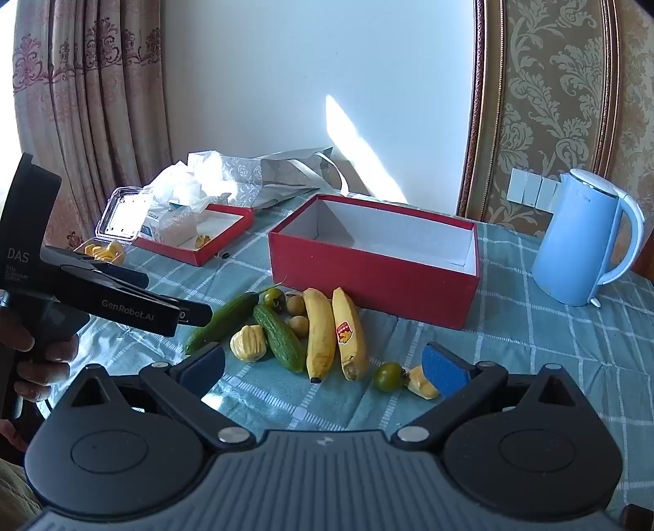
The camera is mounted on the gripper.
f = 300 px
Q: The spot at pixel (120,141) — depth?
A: around 91.0cm
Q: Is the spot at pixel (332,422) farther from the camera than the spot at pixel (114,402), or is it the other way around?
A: the spot at pixel (332,422)
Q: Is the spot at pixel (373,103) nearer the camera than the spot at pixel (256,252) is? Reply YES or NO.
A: NO
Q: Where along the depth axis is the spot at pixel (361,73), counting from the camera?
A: around 76.7cm
